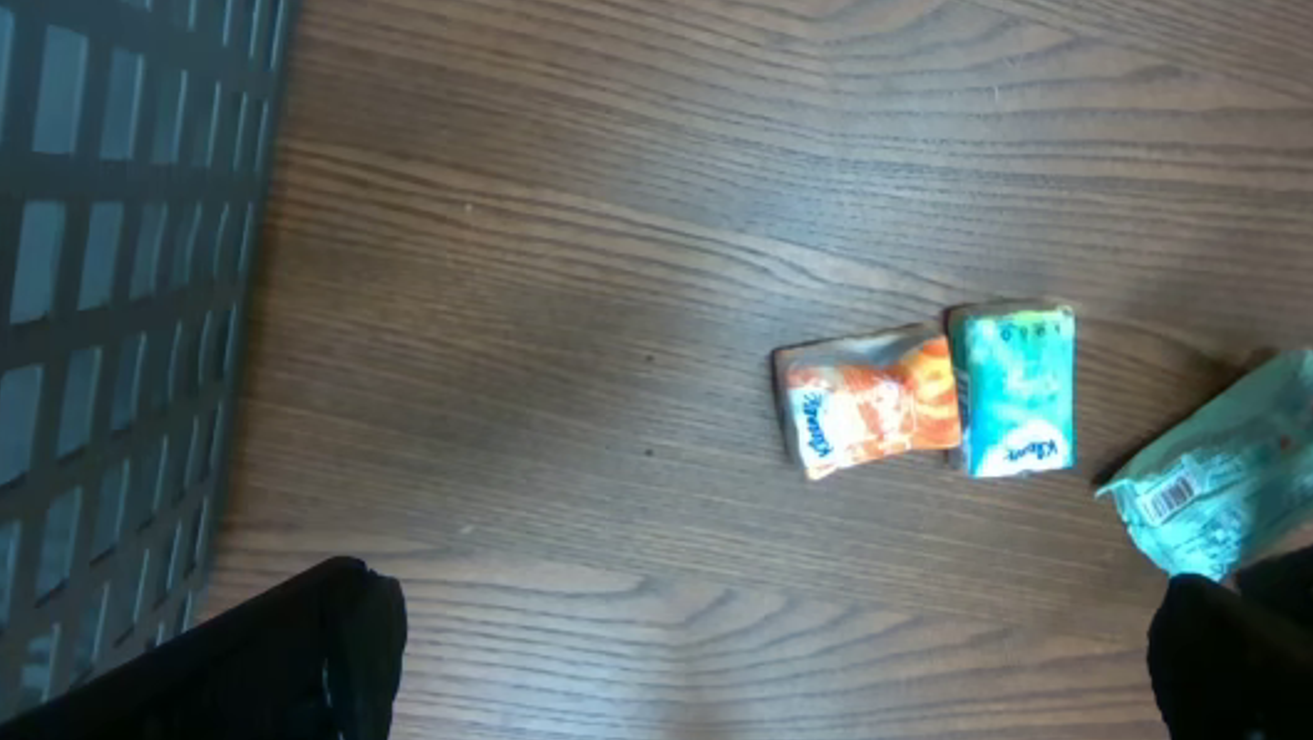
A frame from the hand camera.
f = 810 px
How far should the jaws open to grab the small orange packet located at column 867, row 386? 7.4 cm wide.
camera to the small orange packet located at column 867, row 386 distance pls Looks like 34.1 cm.
